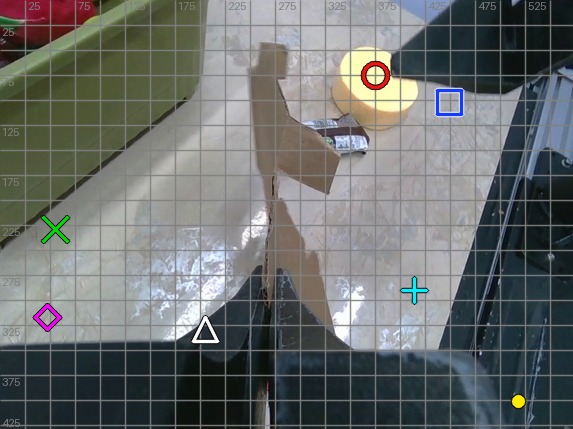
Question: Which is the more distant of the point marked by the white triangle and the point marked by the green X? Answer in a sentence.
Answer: In terms of distance to the camera, between the point marked by the white triangle and the point marked by the green X the larger belongs to the point marked by the green X.

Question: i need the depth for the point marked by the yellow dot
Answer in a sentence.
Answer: The point marked by the yellow dot is at a depth of 34.6 centimetres.

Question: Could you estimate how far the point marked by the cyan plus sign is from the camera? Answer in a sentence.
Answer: The distance from the camera to the point marked by the cyan plus sign is 37.7 centimetres.

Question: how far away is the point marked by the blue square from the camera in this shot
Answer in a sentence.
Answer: From the viewpoint of this photo, the point marked by the blue square is 51.9 centimetres away.

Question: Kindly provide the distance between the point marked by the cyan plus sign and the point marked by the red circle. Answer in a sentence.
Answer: The vector from the point marked by the cyan plus sign to the point marked by the red circle has a length of 27.0 centimetres.

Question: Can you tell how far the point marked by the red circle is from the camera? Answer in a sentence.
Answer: Looking through the camera, the point marked by the red circle is about 44.4 centimetres away.

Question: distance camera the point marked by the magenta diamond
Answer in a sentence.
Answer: The point marked by the magenta diamond lies at roughly 29.0 centimetres from the camera.

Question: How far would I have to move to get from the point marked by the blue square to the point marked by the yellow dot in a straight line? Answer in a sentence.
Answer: The point marked by the yellow dot lies at a distance from the point marked by the blue square of about 39.7 centimetres.

